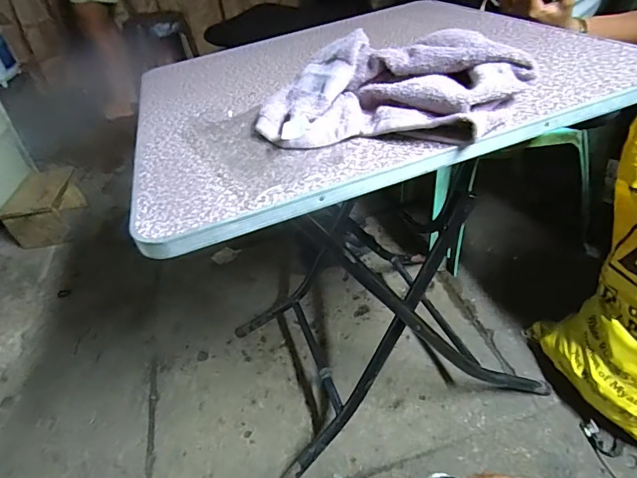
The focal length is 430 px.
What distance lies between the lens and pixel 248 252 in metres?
1.362

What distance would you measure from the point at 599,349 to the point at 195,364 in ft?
2.900

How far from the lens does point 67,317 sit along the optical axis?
1.247m

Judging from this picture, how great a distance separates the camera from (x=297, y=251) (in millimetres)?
1280

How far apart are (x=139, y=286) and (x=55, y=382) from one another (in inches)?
13.21

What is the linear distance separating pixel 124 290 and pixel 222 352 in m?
0.432

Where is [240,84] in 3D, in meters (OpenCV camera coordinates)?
(-0.113, -0.226, 0.632)

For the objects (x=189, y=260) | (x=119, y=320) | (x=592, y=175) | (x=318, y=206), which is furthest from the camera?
(x=189, y=260)

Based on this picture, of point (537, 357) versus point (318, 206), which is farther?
point (537, 357)

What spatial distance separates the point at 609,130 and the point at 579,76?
2.397 ft

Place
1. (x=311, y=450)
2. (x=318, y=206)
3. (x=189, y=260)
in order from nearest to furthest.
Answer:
(x=318, y=206) < (x=311, y=450) < (x=189, y=260)

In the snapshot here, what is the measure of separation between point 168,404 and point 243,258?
0.487 metres

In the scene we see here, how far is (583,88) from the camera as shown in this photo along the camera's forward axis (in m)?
0.423

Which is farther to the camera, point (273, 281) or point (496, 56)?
point (273, 281)

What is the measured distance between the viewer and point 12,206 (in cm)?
143.2

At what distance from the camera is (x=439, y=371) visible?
97.1 cm

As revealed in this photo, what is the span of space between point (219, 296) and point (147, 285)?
24.9 centimetres

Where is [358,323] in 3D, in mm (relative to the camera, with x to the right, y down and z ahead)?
(105, 220, 1108)

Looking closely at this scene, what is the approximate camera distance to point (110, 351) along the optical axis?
113.5 cm

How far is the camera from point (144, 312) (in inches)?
49.50

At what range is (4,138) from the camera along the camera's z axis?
1.659 metres

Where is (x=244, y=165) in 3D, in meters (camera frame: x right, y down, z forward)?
(-0.072, -0.072, 0.420)
